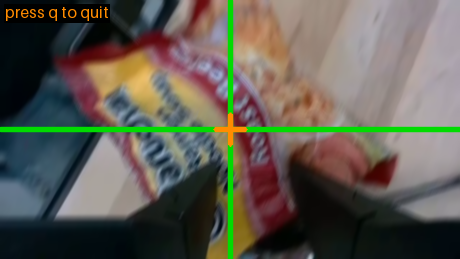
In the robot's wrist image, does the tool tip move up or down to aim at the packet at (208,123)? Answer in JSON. {"answer": "up"}
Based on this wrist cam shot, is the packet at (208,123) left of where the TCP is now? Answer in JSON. {"answer": true}
